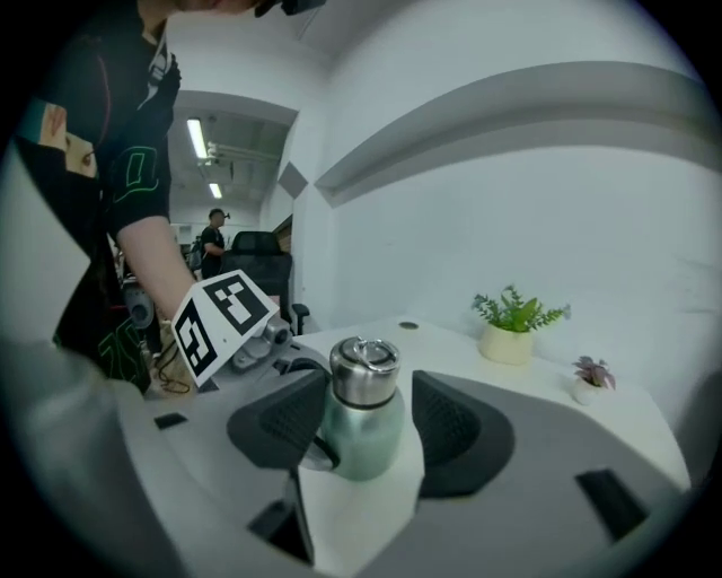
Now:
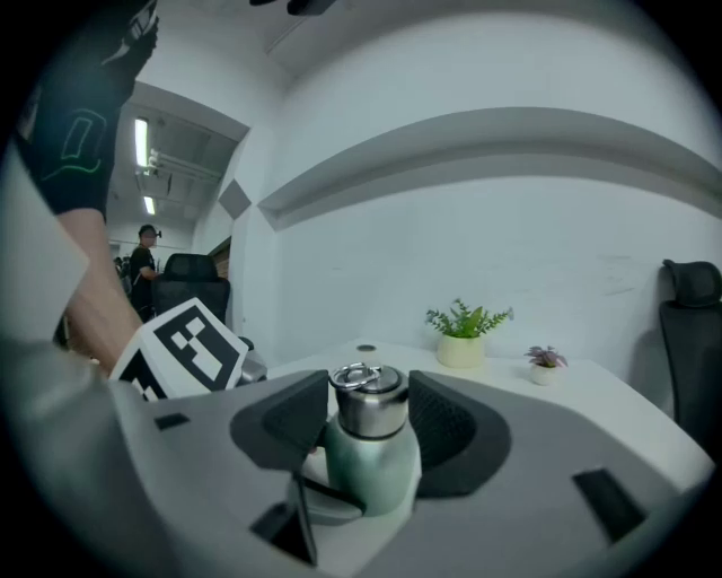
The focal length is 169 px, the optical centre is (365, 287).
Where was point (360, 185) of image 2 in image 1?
[412, 158]
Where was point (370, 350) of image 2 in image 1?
[412, 328]
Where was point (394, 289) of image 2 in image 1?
[444, 268]
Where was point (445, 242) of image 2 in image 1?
[502, 219]
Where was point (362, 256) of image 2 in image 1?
[414, 232]
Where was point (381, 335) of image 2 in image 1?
[427, 315]
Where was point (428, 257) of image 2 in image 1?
[482, 236]
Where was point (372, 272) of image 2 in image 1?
[423, 249]
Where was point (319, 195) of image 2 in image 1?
[372, 171]
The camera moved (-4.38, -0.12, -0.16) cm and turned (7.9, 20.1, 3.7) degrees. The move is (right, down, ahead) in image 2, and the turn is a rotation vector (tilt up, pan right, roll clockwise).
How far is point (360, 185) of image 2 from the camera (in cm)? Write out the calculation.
Same point in image 1: (412, 158)
Lens distortion: too large to triangulate
Depth by eye ≈ 69.5 cm
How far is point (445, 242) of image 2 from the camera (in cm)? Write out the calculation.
Same point in image 1: (502, 219)
Lens distortion: too large to triangulate
Depth by eye ≈ 51.9 cm
